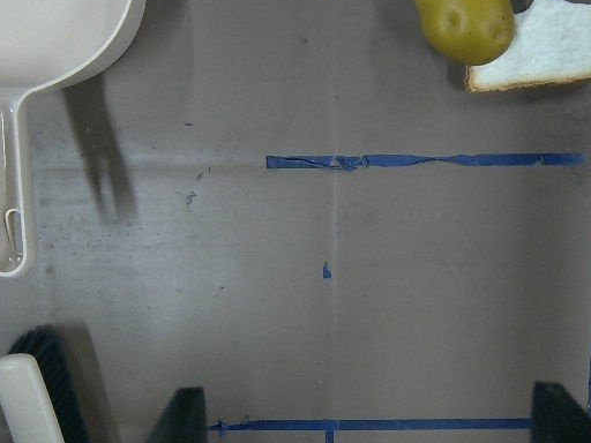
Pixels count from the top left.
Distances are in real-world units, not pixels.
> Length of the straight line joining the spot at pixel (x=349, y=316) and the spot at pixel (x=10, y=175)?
28cm or so.
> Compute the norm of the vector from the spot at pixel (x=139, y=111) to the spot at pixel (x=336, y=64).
My estimate is 17cm.
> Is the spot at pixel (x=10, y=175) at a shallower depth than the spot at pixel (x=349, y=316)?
yes
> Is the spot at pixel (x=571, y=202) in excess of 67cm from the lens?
no
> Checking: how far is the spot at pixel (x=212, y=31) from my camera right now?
Roughly 44cm from the viewpoint.
